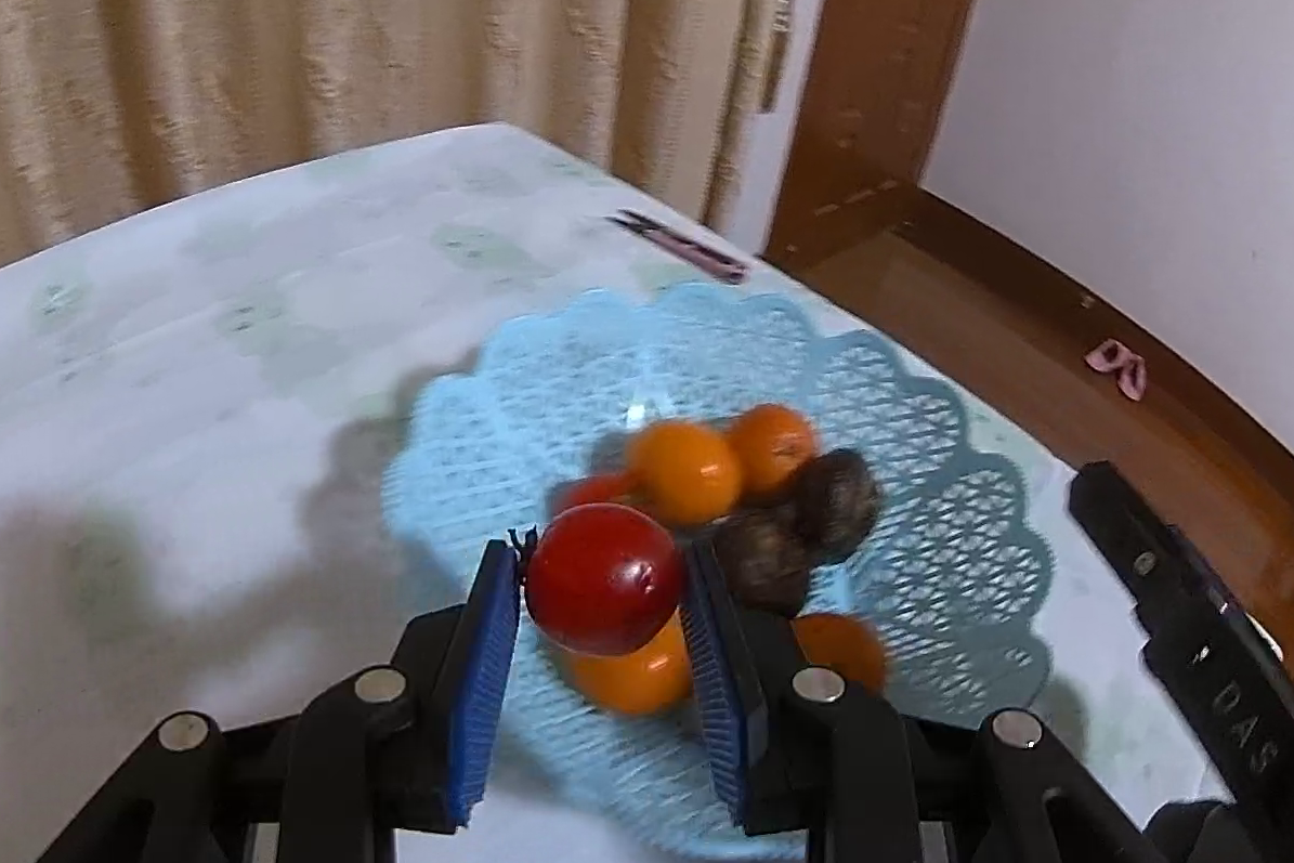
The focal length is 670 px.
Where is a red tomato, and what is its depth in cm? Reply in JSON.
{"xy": [602, 571], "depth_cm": 10.8}
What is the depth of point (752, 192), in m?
1.448
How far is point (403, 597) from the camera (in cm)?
21.3
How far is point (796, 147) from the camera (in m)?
1.467
